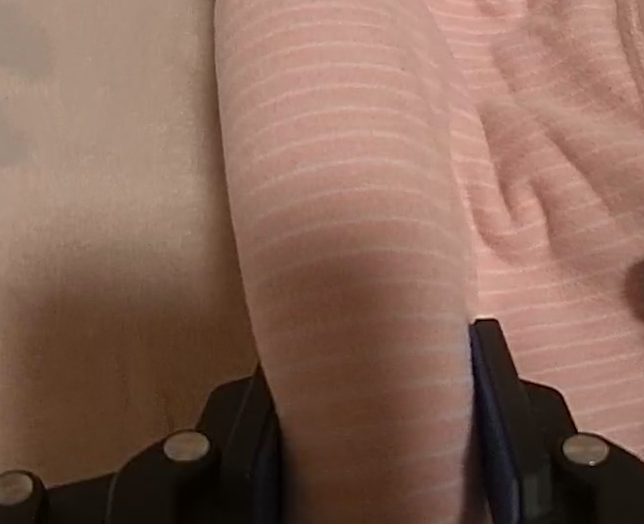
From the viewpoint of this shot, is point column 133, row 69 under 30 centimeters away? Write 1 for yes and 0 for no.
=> 1
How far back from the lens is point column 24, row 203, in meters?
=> about 0.14 meters
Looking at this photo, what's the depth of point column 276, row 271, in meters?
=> about 0.10 meters
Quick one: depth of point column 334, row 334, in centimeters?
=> about 9 centimeters
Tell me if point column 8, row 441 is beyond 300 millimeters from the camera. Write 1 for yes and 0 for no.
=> 0
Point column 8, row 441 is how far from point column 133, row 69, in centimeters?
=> about 11 centimeters
